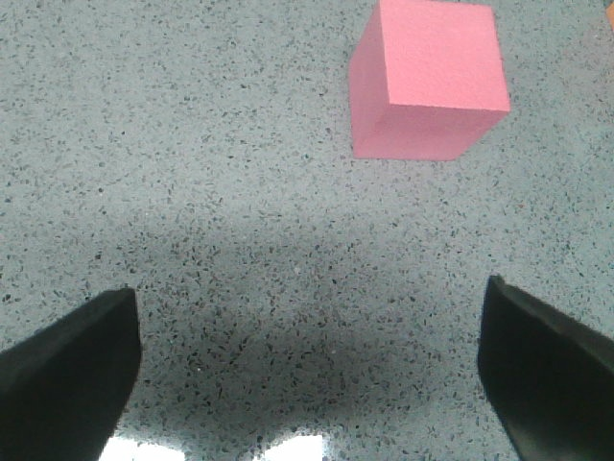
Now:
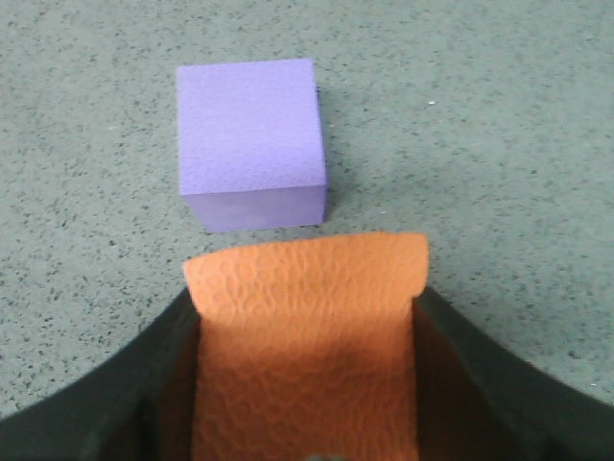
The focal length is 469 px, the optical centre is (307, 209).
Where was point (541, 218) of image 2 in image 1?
out of view
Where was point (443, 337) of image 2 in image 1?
on the gripper
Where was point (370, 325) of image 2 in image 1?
out of view
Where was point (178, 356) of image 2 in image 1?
on the gripper
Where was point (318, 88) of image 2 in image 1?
out of view
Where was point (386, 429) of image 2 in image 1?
out of view
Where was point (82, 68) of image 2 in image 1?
out of view
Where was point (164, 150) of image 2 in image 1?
out of view
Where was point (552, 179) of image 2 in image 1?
out of view
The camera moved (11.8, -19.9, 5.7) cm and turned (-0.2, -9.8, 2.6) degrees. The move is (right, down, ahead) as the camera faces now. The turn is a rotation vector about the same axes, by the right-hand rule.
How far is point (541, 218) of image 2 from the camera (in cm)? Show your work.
In image 1: out of view, so can't triangulate
Estimated depth ≈ 24.9 cm
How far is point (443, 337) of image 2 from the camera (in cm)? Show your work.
In image 1: it moves with the camera, so can't triangulate
Estimated depth ≈ 8.9 cm
